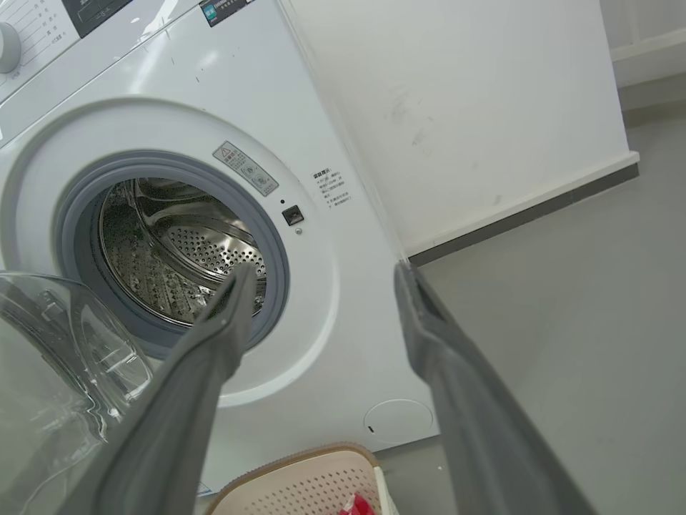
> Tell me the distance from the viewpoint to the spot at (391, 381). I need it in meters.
It's about 0.566 meters away.
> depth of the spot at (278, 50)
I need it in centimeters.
Its depth is about 35.6 centimeters.
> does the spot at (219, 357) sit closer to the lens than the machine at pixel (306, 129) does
Yep.
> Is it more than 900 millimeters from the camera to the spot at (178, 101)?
Nope.
